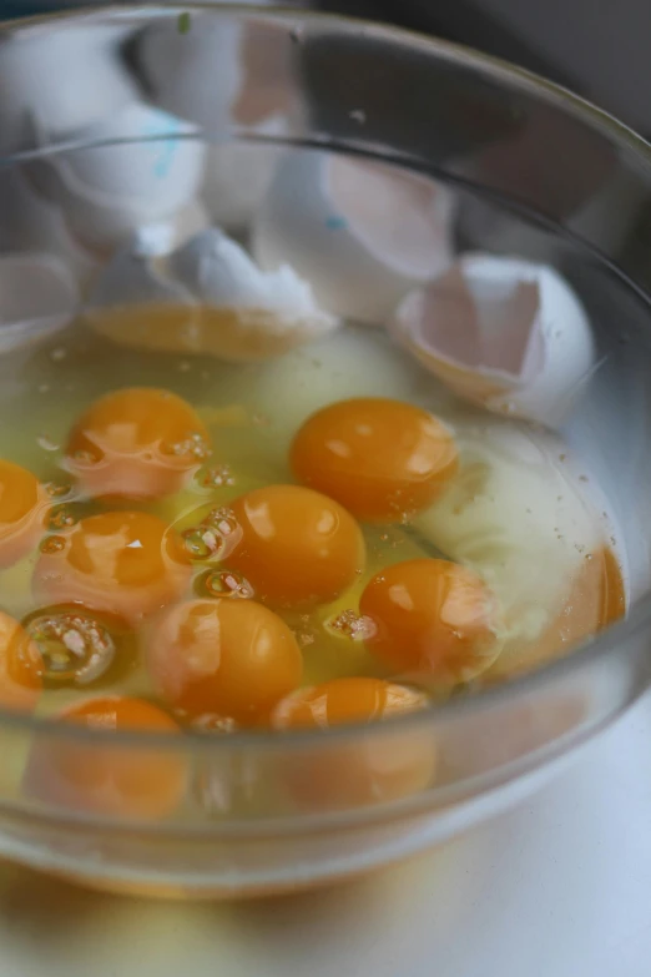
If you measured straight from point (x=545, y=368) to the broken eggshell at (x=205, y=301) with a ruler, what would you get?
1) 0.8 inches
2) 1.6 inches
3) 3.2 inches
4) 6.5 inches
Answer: 3) 3.2 inches
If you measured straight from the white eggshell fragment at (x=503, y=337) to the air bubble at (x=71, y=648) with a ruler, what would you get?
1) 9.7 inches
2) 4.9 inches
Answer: 2) 4.9 inches
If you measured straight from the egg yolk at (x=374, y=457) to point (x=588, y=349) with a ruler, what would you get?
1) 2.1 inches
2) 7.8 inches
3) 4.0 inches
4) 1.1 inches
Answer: 1) 2.1 inches
